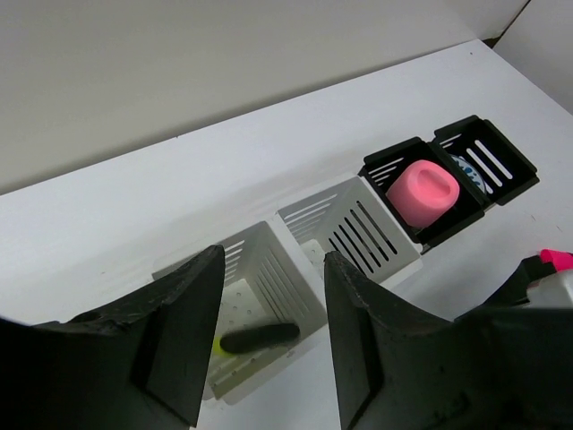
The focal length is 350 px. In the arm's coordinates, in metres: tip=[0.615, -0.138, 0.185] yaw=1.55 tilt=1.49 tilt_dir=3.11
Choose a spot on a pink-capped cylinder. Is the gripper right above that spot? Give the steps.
Pink-capped cylinder: pixel (423, 193)
Going straight down, the gripper lands at: (241, 332)
Gap right in the image ≈ 0.112 m
Gap up in the image ≈ 0.084 m
Image right, in the arm's axes = (cos(yaw), sin(yaw)) = (cos(1.55), sin(1.55)) = (0.021, 1.000)
Image up, in the arm's axes = (-sin(yaw), cos(yaw)) = (-1.000, 0.021)
Move = gap right × image right + gap up × image up = 0.112 × (0.021, 1.000) + 0.084 × (-1.000, 0.021) = (-0.082, 0.114) m
Target = tip + move = (0.615, -0.138) + (-0.082, 0.114) = (0.533, -0.024) m
Distance to move = √((-0.082)² + 0.114²) = 0.140 m
Lined up (within 0.02 m)? 0.140 ≥ 0.02, so no
